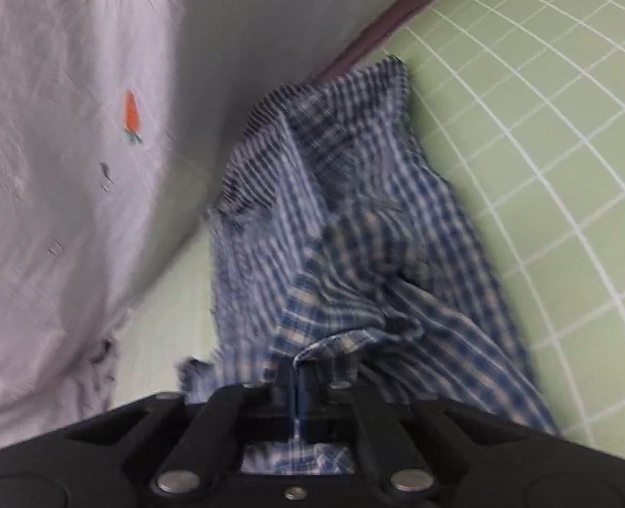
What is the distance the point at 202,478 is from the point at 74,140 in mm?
560

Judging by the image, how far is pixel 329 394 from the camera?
0.10 meters

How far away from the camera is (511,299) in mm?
191

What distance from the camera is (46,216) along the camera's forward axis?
0.55m

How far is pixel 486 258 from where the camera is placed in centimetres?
20.1

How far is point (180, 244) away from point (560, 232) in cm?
54.5

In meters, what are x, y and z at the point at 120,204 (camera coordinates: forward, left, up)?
(0.545, 0.288, 0.077)

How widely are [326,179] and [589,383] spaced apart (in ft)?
0.78

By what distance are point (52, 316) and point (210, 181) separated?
1.572ft

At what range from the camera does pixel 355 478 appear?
56mm

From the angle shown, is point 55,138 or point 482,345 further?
point 55,138

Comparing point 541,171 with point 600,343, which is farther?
point 541,171

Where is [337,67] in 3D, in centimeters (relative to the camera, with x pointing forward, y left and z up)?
(44.1, -3.2, 22.6)

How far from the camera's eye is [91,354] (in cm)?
74.4

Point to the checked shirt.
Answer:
(343, 239)

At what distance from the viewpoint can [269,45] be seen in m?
0.41

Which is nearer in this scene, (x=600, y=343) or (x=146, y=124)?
(x=600, y=343)

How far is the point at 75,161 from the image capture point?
49.7 centimetres
